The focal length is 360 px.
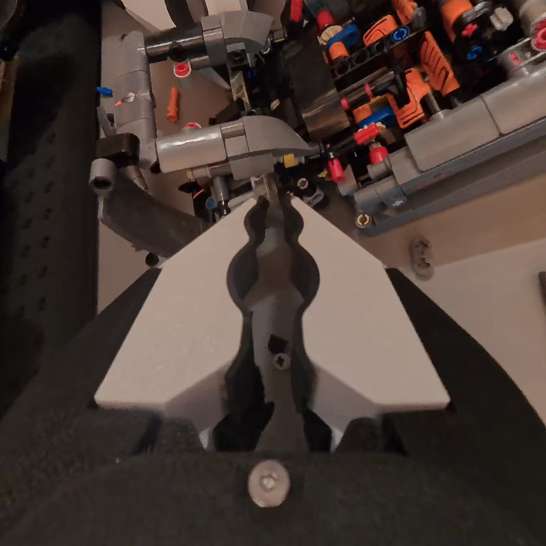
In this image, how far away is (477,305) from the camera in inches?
5.54

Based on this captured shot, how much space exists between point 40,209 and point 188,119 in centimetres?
13.1

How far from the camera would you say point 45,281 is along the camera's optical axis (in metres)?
0.243

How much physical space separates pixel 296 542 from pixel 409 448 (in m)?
0.023

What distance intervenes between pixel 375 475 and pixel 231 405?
33 millimetres

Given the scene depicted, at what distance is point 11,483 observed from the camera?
5.6cm

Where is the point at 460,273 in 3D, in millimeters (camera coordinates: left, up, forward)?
(-75, 1, 145)

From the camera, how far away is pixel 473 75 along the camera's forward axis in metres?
0.111

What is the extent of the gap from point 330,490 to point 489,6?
13.3 cm

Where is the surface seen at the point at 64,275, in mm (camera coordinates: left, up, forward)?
(138, 1, 239)

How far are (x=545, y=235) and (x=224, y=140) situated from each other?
0.123m

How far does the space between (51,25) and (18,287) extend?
0.797ft

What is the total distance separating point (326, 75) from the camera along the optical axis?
0.132 metres

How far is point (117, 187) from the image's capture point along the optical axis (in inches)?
4.82

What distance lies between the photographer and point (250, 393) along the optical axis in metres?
0.177

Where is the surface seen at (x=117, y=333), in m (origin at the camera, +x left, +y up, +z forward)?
(0.033, -0.012, 0.078)

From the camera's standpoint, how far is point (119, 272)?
24.1cm

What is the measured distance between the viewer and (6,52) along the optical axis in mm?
254
